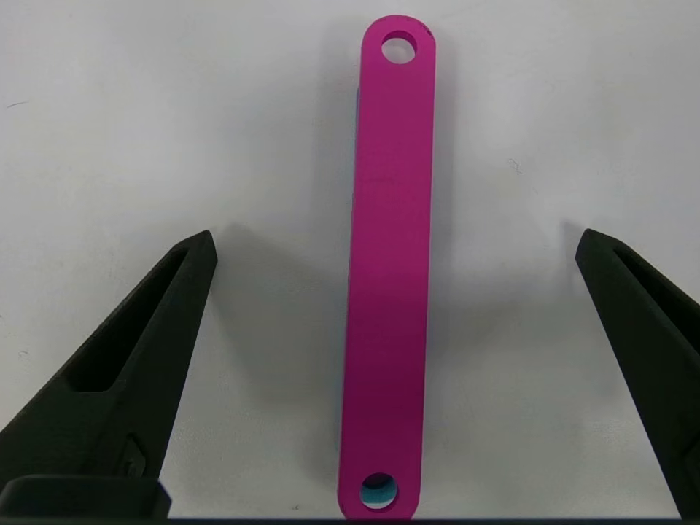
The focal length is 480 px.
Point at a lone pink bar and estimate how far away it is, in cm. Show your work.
Position in the image: (389, 277)
Edge pixels: (349, 265), (429, 269)
Size in the image = √((429 − 349)² + (269 − 265)²) = 80 px
Actual size ≈ 2.0 cm
Depth = focal length × actual size / size in the image = 480 × 2.0 / 80 = 12.0 cm
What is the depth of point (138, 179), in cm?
13.5
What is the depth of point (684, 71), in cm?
14.7
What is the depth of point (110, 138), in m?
0.14
